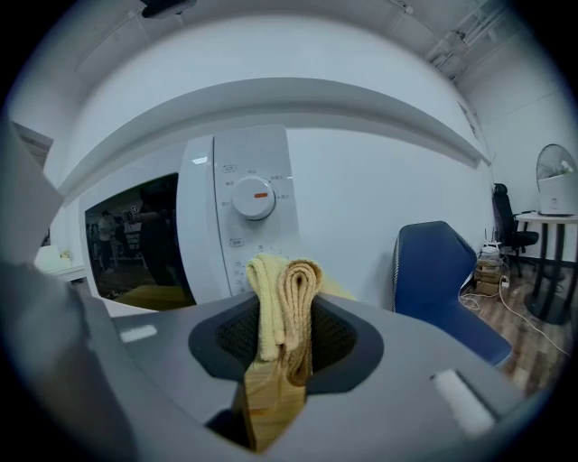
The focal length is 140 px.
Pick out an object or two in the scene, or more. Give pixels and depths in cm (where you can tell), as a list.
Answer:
- microwave [136,244]
- folded cloth [284,286]: 9.0 cm

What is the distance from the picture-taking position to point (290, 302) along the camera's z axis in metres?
0.086

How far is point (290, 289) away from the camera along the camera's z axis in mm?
88

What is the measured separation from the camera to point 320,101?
538 millimetres

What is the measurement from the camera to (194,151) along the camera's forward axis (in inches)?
4.50

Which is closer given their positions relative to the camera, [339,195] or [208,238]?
[208,238]

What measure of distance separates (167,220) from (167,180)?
0.045 metres

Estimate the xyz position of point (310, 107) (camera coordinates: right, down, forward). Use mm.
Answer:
(108, -606, 563)

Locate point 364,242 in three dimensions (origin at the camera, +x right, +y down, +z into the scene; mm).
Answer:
(350, 74, 586)

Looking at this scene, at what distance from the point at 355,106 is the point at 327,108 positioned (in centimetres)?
16.3

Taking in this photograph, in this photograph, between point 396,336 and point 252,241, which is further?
point 252,241

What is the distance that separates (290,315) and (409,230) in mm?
632

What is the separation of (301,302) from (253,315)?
36 mm

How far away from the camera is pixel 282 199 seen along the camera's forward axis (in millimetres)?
130

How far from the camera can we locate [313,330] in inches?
3.47

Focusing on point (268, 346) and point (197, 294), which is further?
point (197, 294)

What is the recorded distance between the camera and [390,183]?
60.4 centimetres

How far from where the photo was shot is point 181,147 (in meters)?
0.117
